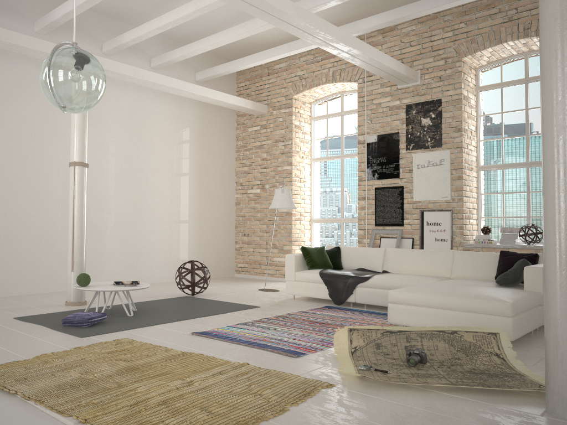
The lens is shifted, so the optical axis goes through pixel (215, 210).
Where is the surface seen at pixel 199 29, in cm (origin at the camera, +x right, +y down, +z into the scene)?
(-31, -339, 926)

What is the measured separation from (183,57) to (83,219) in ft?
12.4

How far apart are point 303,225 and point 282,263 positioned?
0.91 meters

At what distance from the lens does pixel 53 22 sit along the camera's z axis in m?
7.39

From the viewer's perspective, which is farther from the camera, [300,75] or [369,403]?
[300,75]

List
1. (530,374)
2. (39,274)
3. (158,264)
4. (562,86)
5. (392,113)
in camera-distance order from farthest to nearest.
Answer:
1. (158,264)
2. (392,113)
3. (39,274)
4. (530,374)
5. (562,86)

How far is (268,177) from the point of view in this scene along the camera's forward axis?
1033 centimetres

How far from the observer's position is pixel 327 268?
23.9 feet

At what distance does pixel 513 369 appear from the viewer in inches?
144

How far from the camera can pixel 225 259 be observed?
35.1 ft

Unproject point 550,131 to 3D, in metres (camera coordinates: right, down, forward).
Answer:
(1.90, -0.45, 2.80)

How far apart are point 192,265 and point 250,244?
3.30 metres

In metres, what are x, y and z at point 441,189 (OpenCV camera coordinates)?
(3.57, -0.32, 7.82)

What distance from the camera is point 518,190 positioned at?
7.69 meters

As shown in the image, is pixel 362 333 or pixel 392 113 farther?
pixel 392 113

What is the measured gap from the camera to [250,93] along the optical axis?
424 inches

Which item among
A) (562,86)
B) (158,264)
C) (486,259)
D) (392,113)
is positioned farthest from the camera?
(158,264)

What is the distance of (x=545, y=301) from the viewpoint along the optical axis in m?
2.83

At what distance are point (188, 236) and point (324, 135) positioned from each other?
349cm

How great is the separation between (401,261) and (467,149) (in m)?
2.37

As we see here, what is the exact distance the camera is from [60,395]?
3.00m

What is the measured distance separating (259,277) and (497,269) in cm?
514
